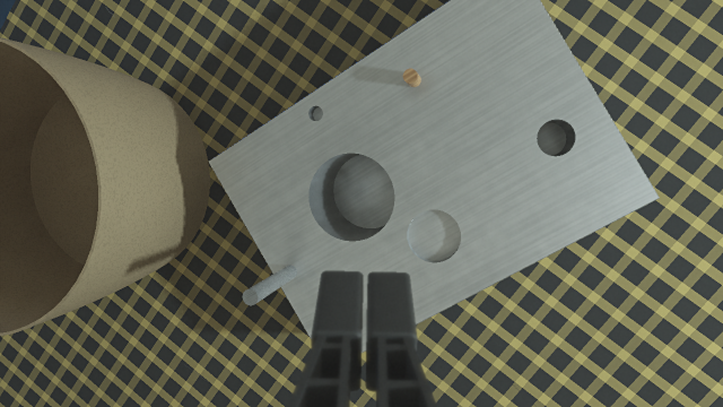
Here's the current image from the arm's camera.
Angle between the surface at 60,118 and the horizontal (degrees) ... 0 deg
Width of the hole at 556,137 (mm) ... 18 mm
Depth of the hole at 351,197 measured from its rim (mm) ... 52 mm
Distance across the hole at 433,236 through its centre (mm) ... 28 mm
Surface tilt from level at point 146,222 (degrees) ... 89 deg
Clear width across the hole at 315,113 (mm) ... 8 mm
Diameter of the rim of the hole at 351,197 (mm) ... 47 mm
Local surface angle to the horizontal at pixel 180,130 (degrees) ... 85 deg
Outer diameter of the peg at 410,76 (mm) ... 7 mm
